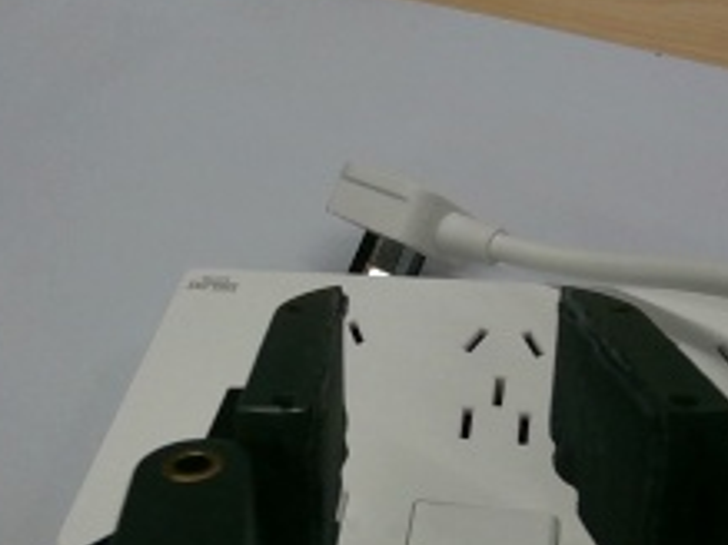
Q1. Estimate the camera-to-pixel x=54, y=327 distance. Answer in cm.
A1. 23.7 centimeters

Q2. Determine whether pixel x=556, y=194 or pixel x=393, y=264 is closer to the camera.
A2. pixel x=393, y=264

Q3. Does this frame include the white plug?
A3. yes

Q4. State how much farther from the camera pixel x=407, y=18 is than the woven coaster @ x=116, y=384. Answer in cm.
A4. The camera can't see the woven coaster from here.

